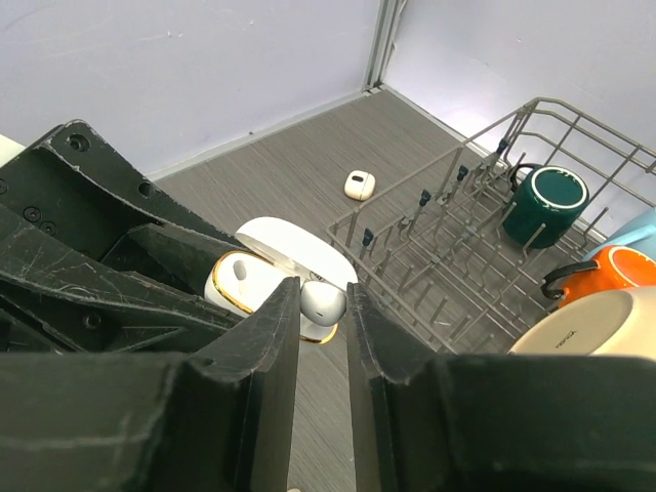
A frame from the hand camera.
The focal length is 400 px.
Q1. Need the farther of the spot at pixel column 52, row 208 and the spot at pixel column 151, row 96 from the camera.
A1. the spot at pixel column 151, row 96

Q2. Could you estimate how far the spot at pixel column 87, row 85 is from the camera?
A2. 520 mm

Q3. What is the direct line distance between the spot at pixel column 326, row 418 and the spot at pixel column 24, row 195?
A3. 359 mm

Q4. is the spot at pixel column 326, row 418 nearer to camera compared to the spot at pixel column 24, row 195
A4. no

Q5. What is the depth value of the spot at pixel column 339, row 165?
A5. 674 mm

